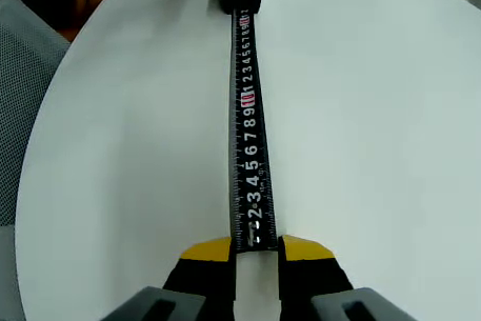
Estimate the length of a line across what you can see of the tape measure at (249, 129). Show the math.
Actual span ~ 2.3 cm
Opposite edges: (230, 132), (264, 128)
Span in the image = sqrt((264 - 230)**2 + (132 - 128)**2) = 34 px
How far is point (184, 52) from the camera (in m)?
0.197
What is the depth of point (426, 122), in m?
0.172
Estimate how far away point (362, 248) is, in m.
0.126
